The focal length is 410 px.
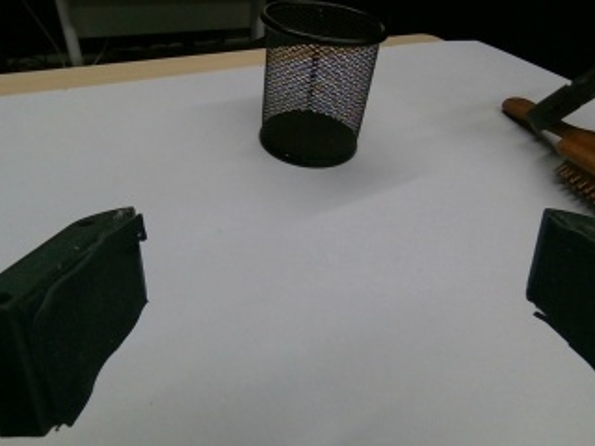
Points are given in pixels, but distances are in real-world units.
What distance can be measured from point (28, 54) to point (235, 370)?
2.056 m

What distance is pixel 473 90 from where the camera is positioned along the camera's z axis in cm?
47.7

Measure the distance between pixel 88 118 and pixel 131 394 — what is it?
0.817 ft

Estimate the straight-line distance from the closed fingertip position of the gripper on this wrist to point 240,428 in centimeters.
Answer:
10.8

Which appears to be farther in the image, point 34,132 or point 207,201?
point 34,132

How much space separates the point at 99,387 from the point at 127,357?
1.6 centimetres

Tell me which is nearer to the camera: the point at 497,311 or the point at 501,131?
the point at 497,311

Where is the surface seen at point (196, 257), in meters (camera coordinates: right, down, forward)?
(-0.058, 0.020, 0.236)

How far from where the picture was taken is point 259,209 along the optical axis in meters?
0.274

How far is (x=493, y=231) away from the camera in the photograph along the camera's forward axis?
0.283 metres

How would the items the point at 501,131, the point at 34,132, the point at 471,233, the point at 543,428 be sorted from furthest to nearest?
the point at 501,131, the point at 34,132, the point at 471,233, the point at 543,428

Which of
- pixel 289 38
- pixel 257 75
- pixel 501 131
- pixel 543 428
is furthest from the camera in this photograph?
pixel 257 75

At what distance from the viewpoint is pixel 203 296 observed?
217 millimetres

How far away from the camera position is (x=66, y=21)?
138.8cm

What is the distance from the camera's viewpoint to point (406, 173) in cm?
32.5

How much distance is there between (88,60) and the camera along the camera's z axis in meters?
1.768

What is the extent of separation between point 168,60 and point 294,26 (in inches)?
10.37

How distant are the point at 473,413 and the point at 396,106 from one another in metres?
0.316

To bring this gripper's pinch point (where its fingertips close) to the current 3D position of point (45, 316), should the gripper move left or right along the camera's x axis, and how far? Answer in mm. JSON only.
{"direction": "left", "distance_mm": 51}

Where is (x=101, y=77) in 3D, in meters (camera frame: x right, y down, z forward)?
(-0.211, -0.157, 0.440)

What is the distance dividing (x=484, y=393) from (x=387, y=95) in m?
0.331

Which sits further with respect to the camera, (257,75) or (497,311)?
(257,75)

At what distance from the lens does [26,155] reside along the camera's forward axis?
29.1 cm

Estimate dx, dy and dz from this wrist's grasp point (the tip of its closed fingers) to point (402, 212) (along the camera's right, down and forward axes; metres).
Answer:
(0.062, -0.009, 0.176)

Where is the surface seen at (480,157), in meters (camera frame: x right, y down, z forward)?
(0.166, -0.060, 0.359)

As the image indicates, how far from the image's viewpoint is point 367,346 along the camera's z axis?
203 millimetres

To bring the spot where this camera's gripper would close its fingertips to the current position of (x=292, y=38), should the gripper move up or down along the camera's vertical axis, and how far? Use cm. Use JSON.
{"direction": "up", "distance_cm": 11.9}
